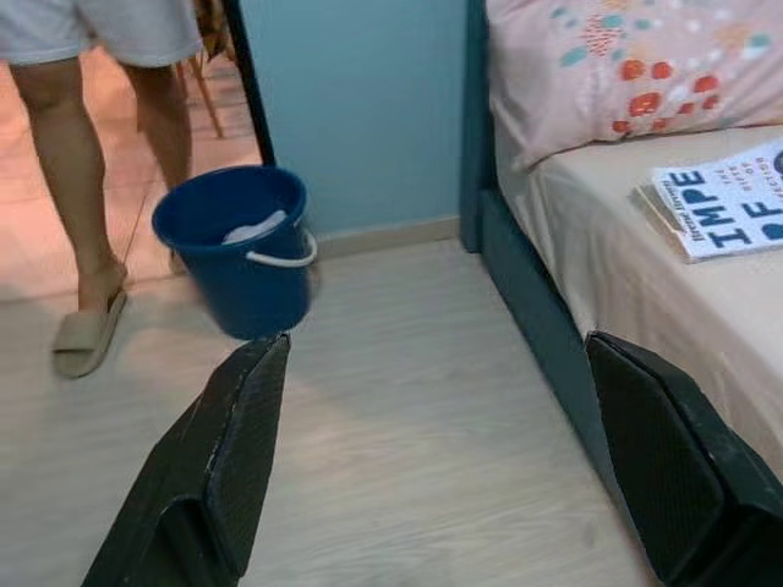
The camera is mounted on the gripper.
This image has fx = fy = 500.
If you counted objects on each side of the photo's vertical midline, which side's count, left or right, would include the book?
right

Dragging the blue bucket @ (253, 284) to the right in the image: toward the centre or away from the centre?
toward the centre

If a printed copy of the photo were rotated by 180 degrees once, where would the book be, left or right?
left

